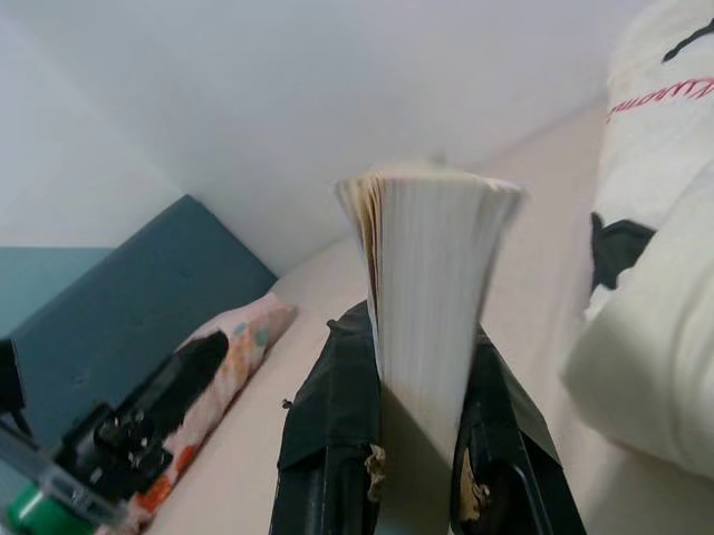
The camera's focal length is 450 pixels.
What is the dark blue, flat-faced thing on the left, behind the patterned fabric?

It looks like the headboard of a bed.

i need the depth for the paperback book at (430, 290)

About 2.6 inches

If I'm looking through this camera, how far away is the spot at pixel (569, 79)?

About 32.0 inches

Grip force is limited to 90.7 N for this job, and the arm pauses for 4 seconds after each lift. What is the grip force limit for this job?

90.7 N

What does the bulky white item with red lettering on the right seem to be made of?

Fabric

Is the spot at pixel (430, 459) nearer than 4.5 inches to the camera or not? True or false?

True

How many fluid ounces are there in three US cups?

There are 24 US fluid ounces in three US cups.

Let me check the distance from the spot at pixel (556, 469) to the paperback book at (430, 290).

About 1.2 inches

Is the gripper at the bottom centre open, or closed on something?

Closed on something

